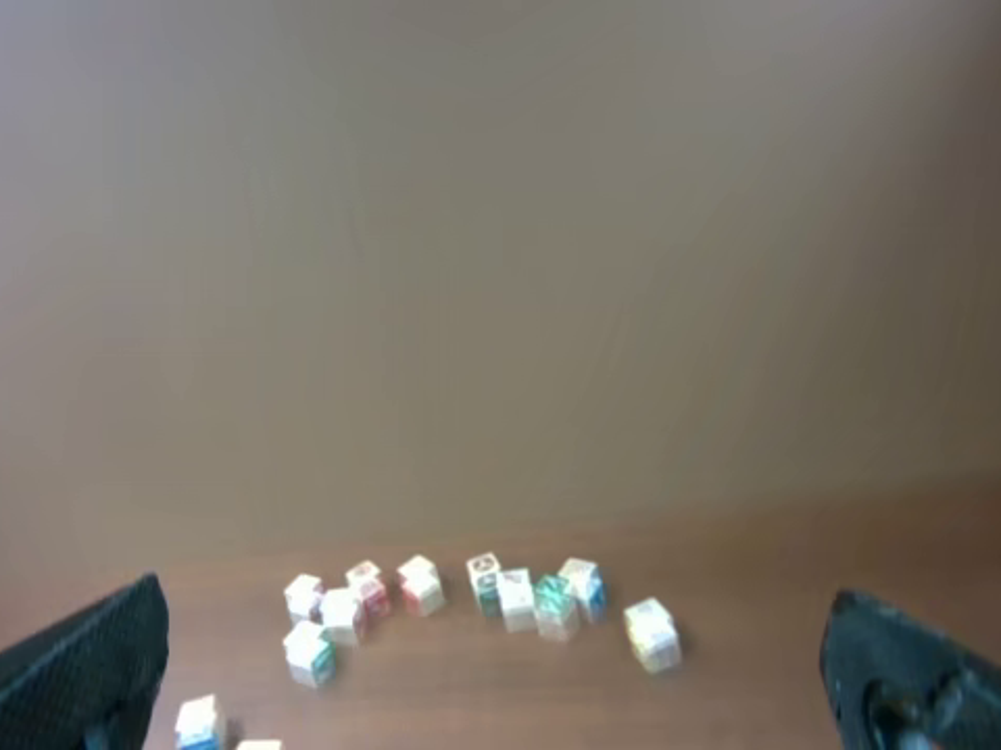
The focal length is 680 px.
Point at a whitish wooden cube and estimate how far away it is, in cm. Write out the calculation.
Position in the image: (514, 580)
Endpoints: (513, 569), (518, 629)
Apparent size = √((518 - 513)² + (629 - 569)²) = 60 px
True size ≈ 5.5 cm
Distance = focal length · true size / apparent size = 680 · 5.5 / 60 = 62.3 cm
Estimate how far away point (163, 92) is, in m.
0.628
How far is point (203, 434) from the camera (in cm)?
76.7
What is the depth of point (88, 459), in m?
0.794
